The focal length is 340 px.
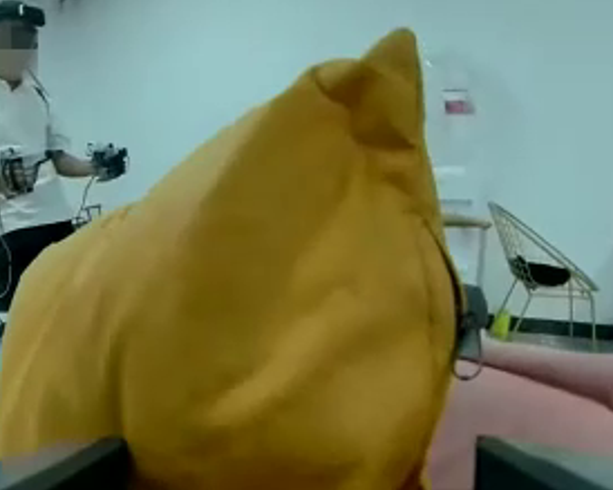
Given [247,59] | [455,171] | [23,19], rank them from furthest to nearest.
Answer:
[247,59] → [455,171] → [23,19]

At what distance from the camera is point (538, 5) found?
112.8 centimetres

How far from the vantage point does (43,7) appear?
2.026 m

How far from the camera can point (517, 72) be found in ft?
4.087

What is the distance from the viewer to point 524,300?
1.477m

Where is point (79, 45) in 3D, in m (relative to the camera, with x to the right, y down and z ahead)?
(-1.810, -1.658, 2.205)

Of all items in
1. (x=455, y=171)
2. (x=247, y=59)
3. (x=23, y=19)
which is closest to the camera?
(x=23, y=19)

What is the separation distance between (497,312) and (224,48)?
2.018 meters

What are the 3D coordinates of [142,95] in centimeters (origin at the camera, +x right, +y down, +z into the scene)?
(-111.9, -105.4, 208.8)

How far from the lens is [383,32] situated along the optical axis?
4.683 feet

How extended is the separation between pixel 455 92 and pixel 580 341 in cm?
130.9

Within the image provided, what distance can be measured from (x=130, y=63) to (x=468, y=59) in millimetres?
2117

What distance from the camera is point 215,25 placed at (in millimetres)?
1755

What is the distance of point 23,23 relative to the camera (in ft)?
2.653

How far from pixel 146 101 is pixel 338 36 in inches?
53.99

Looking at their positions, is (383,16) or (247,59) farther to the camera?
(247,59)

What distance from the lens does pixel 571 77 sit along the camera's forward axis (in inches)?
45.50

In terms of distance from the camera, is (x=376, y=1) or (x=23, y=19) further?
(x=376, y=1)

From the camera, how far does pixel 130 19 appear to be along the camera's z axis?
196.4 centimetres

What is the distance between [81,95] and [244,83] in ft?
5.275

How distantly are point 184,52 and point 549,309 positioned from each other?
8.181 ft

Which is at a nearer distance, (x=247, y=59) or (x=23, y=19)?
(x=23, y=19)

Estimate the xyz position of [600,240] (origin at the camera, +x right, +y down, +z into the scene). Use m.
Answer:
(1.336, -0.043, 1.265)
